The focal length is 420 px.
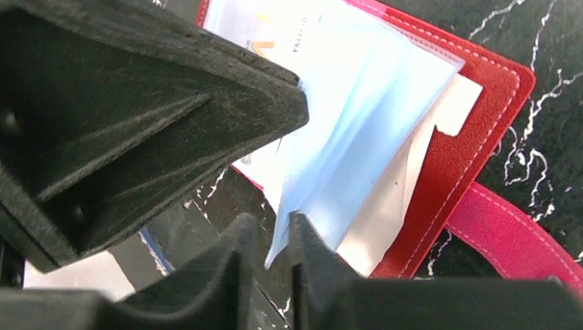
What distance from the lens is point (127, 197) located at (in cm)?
11.6

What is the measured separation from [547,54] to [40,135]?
0.144 m

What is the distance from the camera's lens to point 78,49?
0.294 feet

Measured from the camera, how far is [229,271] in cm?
8.8

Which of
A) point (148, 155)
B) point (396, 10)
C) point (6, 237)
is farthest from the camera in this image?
point (396, 10)

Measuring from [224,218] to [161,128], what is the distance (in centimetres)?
14.6

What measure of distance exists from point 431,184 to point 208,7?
5.41 inches

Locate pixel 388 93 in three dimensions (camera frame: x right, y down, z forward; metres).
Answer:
(0.036, -0.026, 0.155)

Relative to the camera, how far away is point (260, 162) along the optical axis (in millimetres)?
209

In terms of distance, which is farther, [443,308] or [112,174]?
[112,174]

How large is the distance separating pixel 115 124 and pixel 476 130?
0.113 metres

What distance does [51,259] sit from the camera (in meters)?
0.102

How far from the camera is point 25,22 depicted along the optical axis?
0.082 m

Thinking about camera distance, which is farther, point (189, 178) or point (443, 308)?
point (189, 178)

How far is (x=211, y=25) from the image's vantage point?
8.15 inches

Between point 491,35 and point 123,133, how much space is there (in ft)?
0.389

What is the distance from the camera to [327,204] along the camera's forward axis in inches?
7.04

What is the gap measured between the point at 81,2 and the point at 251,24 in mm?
114

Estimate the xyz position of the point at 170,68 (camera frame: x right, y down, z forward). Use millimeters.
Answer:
(-29, -23, 102)

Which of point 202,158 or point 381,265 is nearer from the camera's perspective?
point 202,158

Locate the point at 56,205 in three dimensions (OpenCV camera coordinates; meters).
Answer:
(-0.057, 0.010, 0.099)

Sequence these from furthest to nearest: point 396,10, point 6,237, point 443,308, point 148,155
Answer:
point 396,10
point 148,155
point 6,237
point 443,308

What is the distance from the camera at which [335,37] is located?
16.6cm
